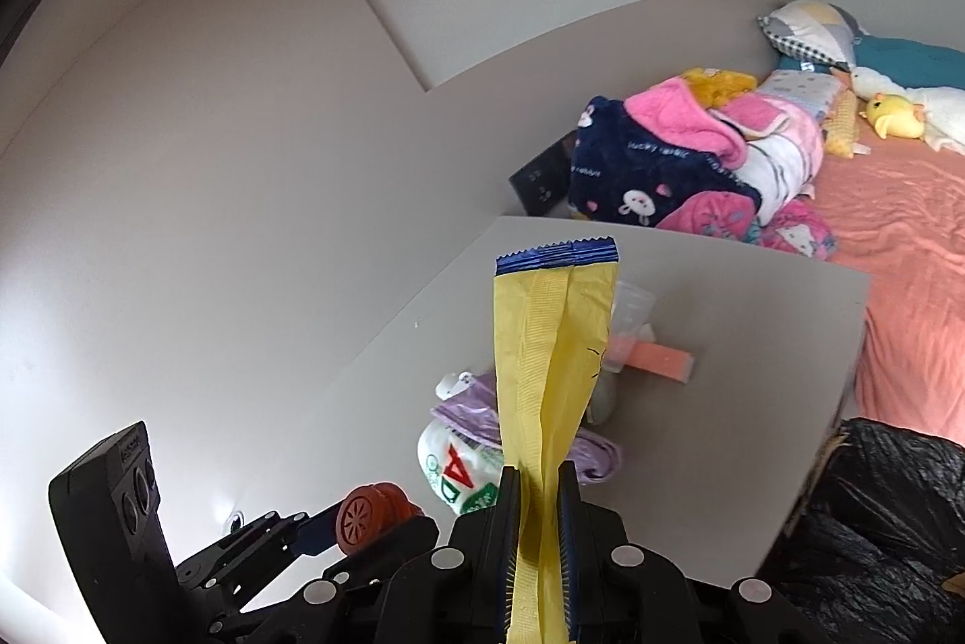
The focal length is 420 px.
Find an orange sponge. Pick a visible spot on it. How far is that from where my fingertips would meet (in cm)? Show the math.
Where the fingertips would meet: at (542, 489), depth ≈ 12.9 cm
Orange sponge: at (657, 360), depth ≈ 27.5 cm
Ahead = object depth − fingertip depth = 27.5 − 12.9 = 14.6 cm
Right of the fingertips ≈ 8.0 cm
Down from the fingertips ≈ -4.6 cm
Straight-line distance = √(ahead² + right² + down²) = √(14.6² + 8.0² + (-4.6)²) = 17.3 cm
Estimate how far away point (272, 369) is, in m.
0.43
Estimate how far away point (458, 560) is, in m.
0.08
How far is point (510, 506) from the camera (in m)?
0.10
